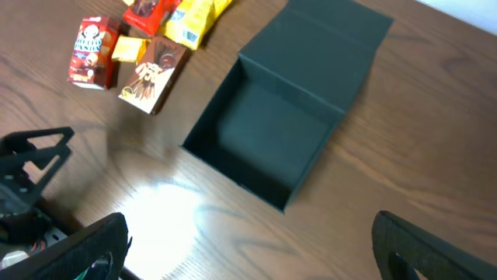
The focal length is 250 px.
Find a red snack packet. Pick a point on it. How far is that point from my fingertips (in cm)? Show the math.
Where the fingertips would meet: pixel (245, 231), depth ≈ 9.5 cm
Red snack packet: pixel (92, 64), depth ≈ 48.6 cm
Ahead = object depth − fingertip depth = 48.6 − 9.5 = 39.1 cm
Right of the fingertips ≈ -29.9 cm
Down from the fingertips ≈ -17.8 cm
Distance = √(ahead² + right² + down²) = √(39.1² + (-29.9)² + (-17.8)²) = 52.3 cm
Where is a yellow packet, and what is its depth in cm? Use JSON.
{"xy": [196, 15], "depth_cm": 49.2}
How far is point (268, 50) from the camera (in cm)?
43.6
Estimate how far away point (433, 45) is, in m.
0.472
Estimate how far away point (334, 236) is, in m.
0.440
